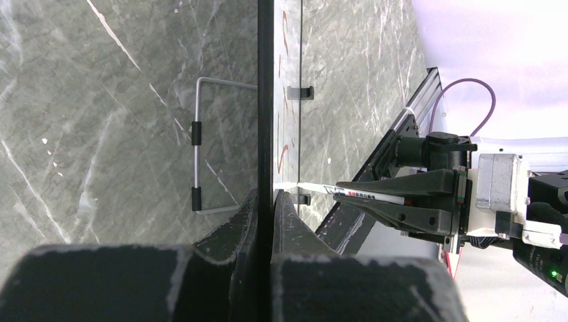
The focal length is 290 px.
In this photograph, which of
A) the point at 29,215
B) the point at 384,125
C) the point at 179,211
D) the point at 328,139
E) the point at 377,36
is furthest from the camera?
the point at 384,125

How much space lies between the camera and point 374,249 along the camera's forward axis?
60.5cm

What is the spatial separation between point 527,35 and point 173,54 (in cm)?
70.7

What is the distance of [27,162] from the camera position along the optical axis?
8.98 inches

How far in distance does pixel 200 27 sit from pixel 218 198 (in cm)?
19.5

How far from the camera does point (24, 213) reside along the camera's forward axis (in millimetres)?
229

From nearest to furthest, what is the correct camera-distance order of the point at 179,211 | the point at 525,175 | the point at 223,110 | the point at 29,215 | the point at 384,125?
the point at 525,175 → the point at 29,215 → the point at 179,211 → the point at 223,110 → the point at 384,125

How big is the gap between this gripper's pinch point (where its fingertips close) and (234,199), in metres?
0.223

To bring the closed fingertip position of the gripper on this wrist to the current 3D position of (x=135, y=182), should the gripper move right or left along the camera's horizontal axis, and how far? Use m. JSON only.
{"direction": "left", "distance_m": 0.139}

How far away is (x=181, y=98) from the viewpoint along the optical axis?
308 mm

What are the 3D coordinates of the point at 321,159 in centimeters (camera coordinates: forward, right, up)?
(47.1, 6.3, 0.6)

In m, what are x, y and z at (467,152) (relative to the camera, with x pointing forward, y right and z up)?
(0.490, 0.316, 0.017)

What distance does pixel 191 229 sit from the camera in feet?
1.075

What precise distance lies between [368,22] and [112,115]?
46.4 centimetres

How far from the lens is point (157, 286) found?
0.031 meters

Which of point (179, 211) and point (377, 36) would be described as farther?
point (377, 36)

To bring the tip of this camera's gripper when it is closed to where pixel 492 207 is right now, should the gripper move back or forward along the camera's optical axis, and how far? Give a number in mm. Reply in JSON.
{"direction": "forward", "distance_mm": 56}

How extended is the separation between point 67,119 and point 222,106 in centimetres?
15.1

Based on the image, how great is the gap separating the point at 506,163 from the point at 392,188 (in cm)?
10.9

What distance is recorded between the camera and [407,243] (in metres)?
0.715

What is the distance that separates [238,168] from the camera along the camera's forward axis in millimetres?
364

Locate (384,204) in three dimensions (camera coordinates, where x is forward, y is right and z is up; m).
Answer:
(0.298, 0.104, -0.043)

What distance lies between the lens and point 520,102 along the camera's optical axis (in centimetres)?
69.0

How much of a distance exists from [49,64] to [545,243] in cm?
39.5

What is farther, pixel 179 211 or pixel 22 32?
pixel 179 211

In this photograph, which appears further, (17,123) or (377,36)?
(377,36)

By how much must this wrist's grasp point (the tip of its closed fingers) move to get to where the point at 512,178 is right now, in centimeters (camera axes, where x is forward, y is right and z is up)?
(5.0, 16.6, 0.7)
